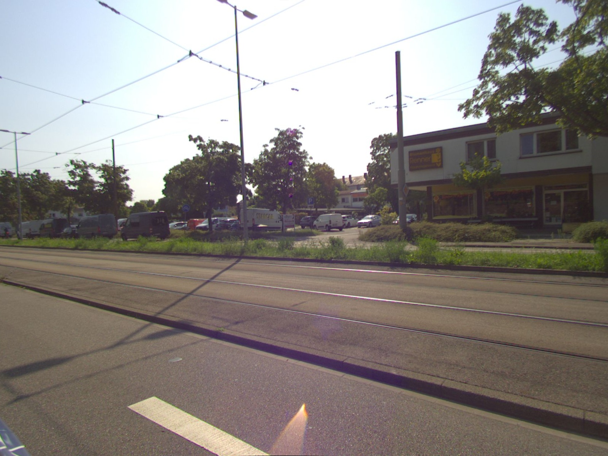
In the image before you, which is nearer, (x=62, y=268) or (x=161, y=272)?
(x=161, y=272)

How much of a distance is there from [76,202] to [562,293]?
48422 millimetres

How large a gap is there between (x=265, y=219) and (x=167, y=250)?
70.3 feet

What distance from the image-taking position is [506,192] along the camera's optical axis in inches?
1047

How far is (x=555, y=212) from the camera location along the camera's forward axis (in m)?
30.0

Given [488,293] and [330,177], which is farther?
[330,177]

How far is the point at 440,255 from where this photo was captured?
10710 mm

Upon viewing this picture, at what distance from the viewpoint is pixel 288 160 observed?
35123mm

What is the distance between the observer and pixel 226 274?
1054 cm

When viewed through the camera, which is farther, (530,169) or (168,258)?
(530,169)

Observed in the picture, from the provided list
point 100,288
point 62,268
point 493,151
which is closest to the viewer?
point 100,288

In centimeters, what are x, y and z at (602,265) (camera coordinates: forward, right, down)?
(823, 623, 77)

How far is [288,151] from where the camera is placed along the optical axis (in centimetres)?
3570

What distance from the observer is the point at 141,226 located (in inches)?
1306

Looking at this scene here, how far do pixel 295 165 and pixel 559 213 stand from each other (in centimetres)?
2151

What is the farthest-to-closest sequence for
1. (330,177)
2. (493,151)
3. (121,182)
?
(330,177), (121,182), (493,151)

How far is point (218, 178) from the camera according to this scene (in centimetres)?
3152

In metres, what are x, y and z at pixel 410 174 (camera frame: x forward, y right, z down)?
(28.36, 7.80, -3.84)

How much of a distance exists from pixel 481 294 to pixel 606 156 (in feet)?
67.8

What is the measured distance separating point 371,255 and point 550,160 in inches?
706

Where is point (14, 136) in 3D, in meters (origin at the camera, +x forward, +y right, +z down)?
(33.59, -26.61, -8.16)

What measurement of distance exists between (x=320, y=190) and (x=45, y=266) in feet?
134

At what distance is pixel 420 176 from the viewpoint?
2792 centimetres
